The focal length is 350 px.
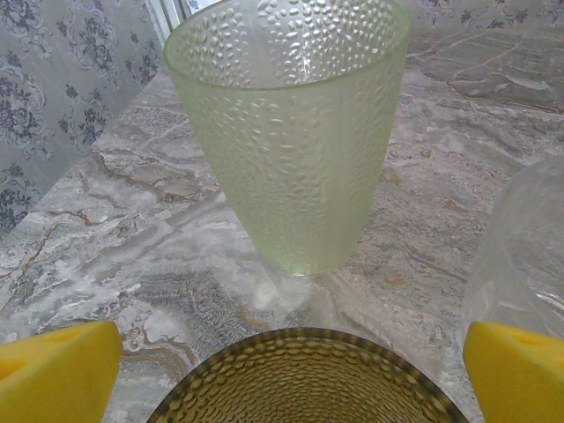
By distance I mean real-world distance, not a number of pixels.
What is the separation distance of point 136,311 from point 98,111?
0.268 m

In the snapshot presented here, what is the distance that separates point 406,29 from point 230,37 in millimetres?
70

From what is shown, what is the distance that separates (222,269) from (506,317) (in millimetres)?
139

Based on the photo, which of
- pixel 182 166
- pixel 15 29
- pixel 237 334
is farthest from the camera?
pixel 15 29

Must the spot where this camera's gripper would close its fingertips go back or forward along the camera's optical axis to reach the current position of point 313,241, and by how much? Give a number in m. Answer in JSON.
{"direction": "forward", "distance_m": 0.056}

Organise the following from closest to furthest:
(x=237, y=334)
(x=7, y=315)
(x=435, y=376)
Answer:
1. (x=435, y=376)
2. (x=237, y=334)
3. (x=7, y=315)

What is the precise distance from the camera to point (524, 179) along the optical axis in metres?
0.206

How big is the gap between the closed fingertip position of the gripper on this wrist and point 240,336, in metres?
0.078

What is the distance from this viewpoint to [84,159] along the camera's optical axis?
27.0 cm

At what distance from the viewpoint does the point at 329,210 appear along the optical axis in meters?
0.131

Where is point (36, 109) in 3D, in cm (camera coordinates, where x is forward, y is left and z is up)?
(29.4, 21.5, 8.8)

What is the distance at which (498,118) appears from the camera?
24.6cm

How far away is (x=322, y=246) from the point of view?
15.5 cm

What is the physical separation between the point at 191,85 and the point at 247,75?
0.059 metres

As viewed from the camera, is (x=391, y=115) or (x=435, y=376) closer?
(x=391, y=115)

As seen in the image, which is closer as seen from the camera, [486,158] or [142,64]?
[486,158]

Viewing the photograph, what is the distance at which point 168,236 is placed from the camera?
20.9 centimetres

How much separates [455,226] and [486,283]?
1.40 inches

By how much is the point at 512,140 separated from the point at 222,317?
0.711ft

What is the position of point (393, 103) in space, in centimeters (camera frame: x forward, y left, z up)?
(10.9, -3.4, 3.4)

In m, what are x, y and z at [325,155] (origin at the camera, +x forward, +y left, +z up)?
(0.105, -0.012, 0.017)

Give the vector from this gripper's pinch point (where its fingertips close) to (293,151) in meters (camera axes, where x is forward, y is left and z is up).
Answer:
(0.009, -0.001, 0.053)

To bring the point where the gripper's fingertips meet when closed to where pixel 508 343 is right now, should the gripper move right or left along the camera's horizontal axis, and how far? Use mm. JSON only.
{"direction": "right", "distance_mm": 48}

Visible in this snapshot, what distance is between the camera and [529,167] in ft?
0.697

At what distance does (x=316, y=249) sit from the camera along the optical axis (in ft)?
0.515

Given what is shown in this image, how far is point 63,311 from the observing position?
183 millimetres
